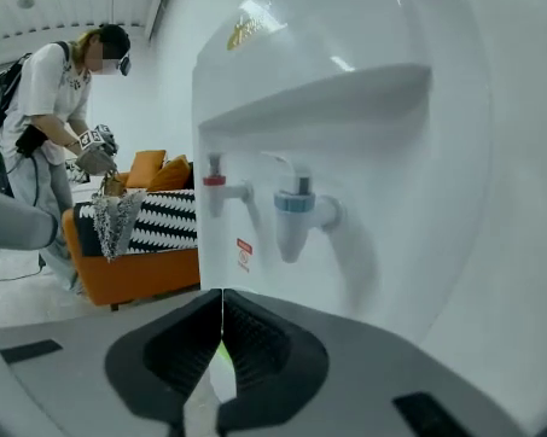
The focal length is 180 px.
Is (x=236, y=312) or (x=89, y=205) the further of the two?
(x=89, y=205)

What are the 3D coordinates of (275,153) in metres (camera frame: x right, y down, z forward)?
(0.004, -0.062, 0.170)

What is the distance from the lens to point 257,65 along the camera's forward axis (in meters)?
0.111

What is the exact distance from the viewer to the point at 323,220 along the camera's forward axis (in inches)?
5.40

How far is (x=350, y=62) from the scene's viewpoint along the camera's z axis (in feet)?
0.241

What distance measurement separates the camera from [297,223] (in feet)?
0.367

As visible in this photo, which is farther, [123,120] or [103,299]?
[123,120]

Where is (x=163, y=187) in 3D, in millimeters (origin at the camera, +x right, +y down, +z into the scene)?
(-463, -127, 671)

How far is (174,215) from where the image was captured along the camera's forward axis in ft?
1.802

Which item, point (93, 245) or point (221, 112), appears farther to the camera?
point (93, 245)

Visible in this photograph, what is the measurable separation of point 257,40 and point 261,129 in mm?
83

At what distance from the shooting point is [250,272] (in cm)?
24.3

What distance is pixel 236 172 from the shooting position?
22.4 cm

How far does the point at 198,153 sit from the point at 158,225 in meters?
0.411

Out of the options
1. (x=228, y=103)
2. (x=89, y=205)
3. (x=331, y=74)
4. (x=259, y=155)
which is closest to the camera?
(x=331, y=74)

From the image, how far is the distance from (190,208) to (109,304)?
1.735ft

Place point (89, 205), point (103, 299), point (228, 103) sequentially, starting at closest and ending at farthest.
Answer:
point (228, 103) → point (89, 205) → point (103, 299)

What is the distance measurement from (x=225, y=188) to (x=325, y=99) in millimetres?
129

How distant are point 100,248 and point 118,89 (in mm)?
2674

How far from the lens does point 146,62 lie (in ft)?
5.382

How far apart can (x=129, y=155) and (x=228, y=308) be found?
2.796 meters

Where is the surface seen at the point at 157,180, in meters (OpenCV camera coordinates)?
(-0.489, -0.159, 0.659)

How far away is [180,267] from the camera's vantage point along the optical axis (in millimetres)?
628
